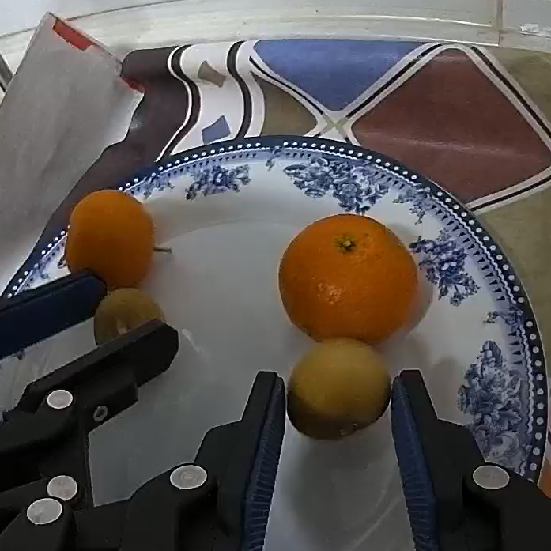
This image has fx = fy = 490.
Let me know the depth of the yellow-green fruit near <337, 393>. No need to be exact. about 4 in
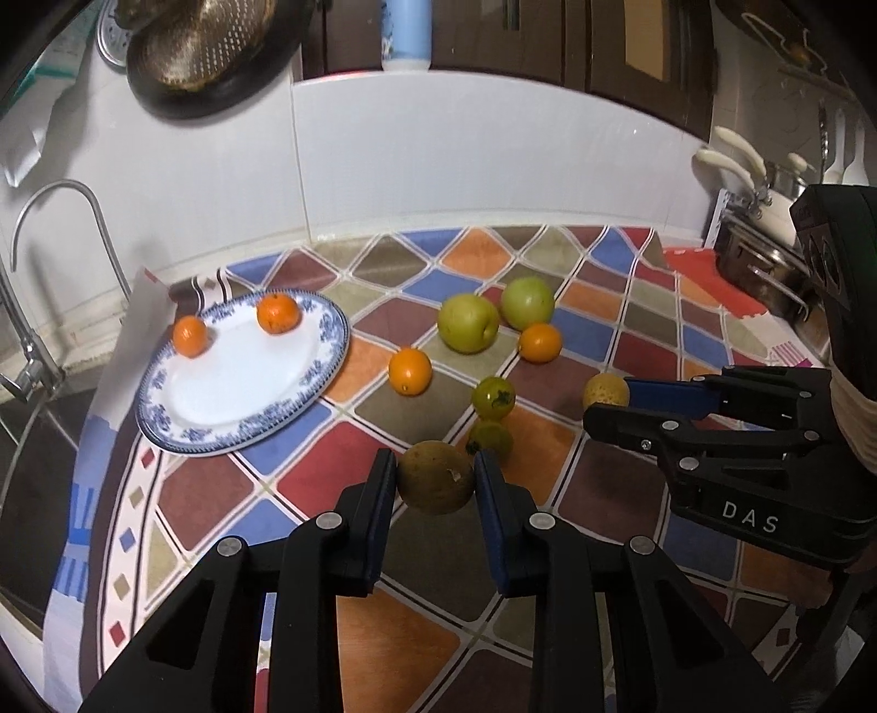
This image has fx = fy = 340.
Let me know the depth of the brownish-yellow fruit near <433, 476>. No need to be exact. about 4 in
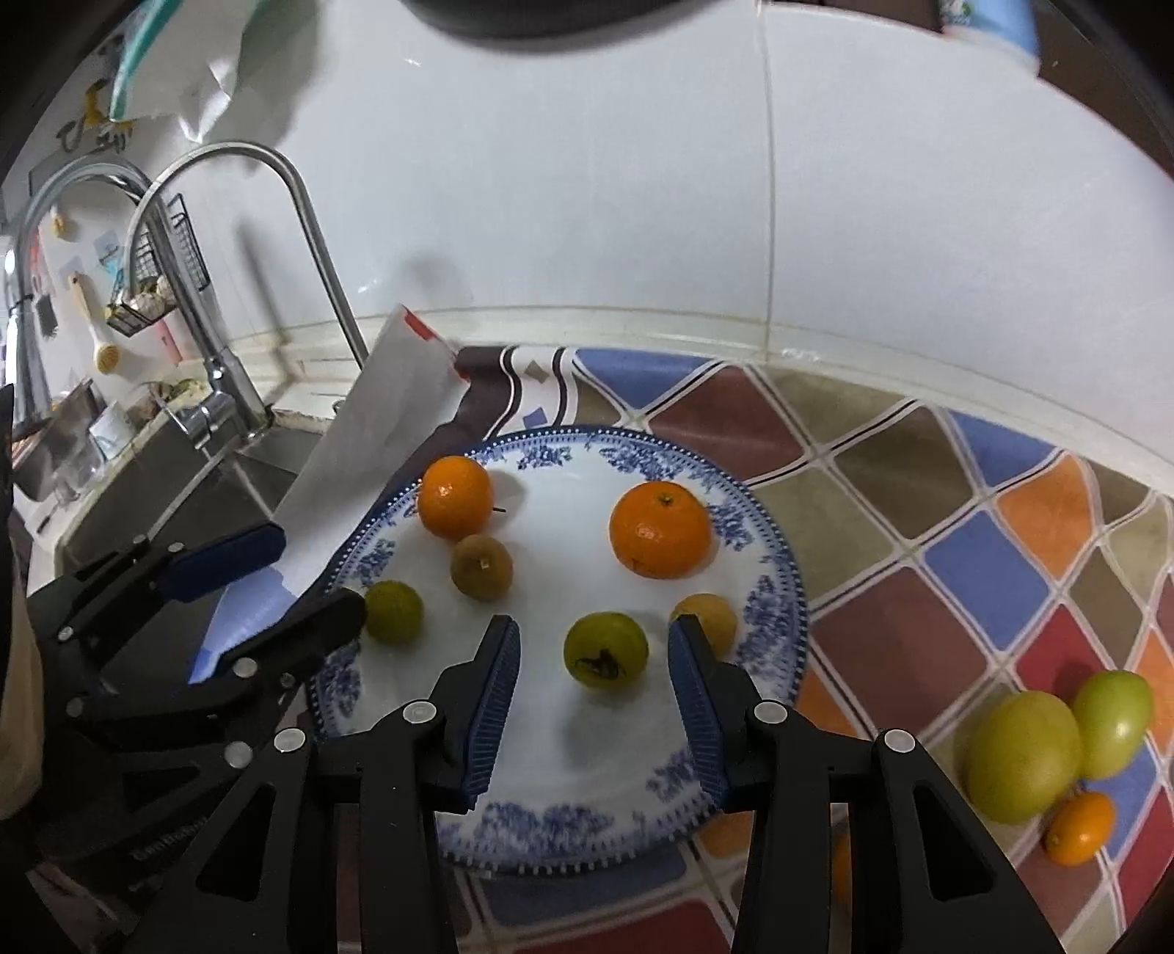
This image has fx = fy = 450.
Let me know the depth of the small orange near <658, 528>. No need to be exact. about 7 in
